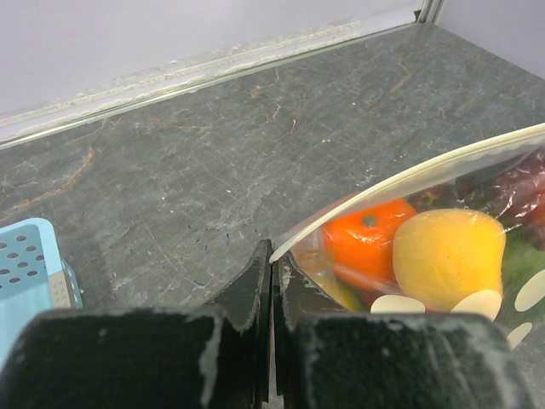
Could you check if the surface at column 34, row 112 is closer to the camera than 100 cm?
Yes.
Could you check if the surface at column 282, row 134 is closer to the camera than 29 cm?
No.
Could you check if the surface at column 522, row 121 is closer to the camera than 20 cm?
No.
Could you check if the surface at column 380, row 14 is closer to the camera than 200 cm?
Yes.
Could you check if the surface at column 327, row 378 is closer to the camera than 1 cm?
No.
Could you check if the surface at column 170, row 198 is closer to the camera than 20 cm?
No.
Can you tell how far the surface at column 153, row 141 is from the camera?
46.7 cm.
